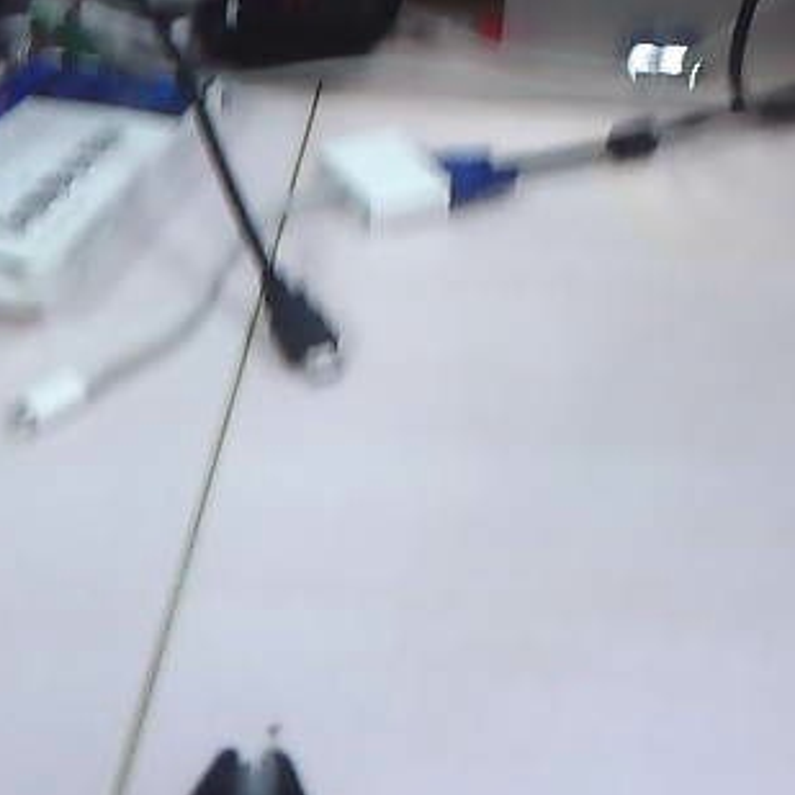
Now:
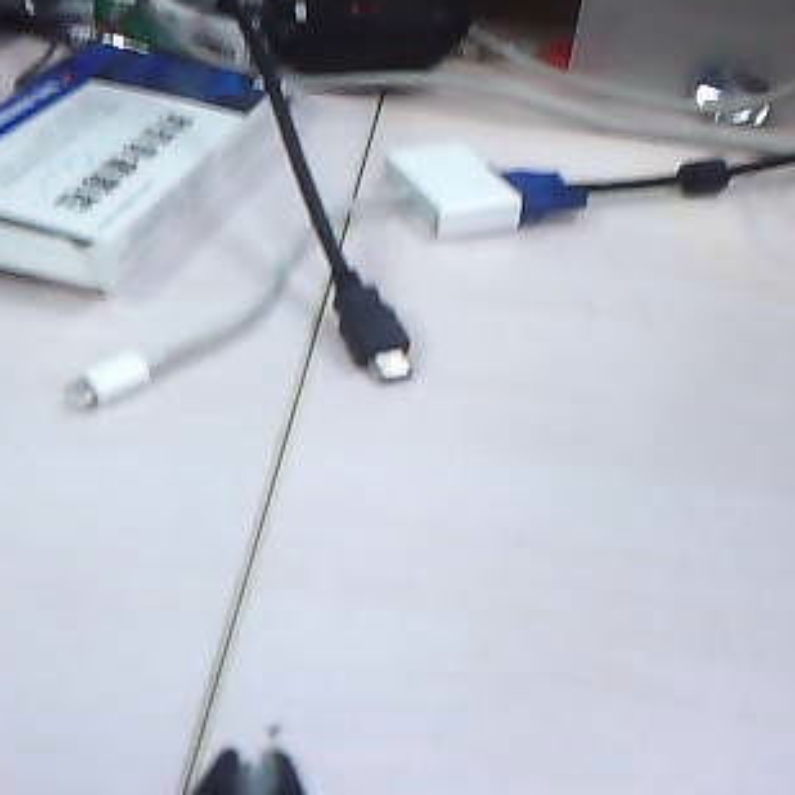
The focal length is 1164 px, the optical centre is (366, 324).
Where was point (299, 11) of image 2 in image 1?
[231, 8]
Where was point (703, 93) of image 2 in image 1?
[639, 51]
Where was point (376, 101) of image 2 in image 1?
[314, 92]
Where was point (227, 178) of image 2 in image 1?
[165, 184]
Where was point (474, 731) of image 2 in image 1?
[393, 715]
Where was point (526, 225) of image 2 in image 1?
[458, 205]
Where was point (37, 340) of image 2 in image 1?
out of view
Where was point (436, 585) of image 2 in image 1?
[360, 576]
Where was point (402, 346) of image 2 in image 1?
[331, 342]
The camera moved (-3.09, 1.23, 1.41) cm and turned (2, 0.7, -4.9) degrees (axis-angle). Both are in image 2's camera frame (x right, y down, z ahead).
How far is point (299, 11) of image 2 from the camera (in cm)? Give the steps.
In image 1: (231, 8)
Lens distortion: small
Corrected for the turn = (231, 8) rotated by (-2, -0.7, 4.9) degrees = (243, 40)
Shift in x = 243 − 299 = -56 px
Pixels from centre = 243 − 366 = -123 px
Depth = (focal length × move right − pixels from centre × move ahead) / shift = (1164 × (-3.09) − (-123) × 1.41) / (-56) = (-3596.76 − (-173.43)) / (-56) = -3423.33 / (-56) = 61.1 cm
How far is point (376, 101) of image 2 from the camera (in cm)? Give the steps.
In image 1: (314, 92)
Lens distortion: small
Corrected for the turn = (314, 92) rotated by (-2, -0.7, 4.9) degrees = (318, 130)
Shift in x = 318 − 376 = -58 px
Pixels from centre = 318 − 366 = -48 px
Depth = (focal length × move right − pixels from centre × move ahead) / shift = (1164 × (-3.09) − (-48) × 1.41) / (-58) = (-3596.76 − (-67.68)) / (-58) = -3529.08 / (-58) = 60.8 cm
